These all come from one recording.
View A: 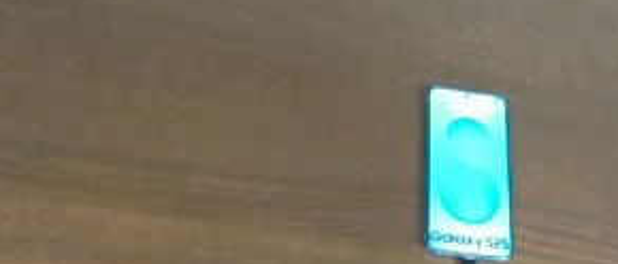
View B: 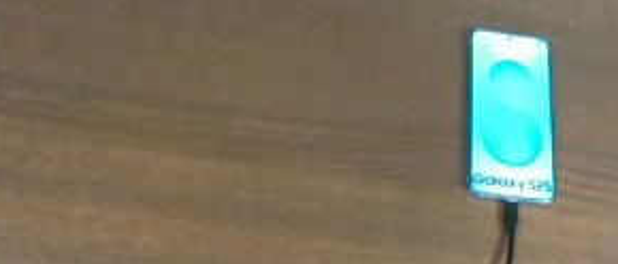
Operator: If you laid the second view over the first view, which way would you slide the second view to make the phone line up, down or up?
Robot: down
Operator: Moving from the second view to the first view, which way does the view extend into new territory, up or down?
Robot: up
